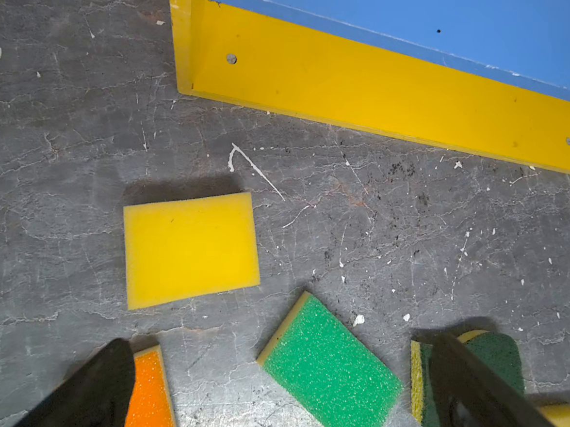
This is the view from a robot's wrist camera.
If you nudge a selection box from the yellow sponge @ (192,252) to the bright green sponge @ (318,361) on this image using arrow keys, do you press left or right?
Right.
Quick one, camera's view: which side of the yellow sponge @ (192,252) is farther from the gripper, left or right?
Left.
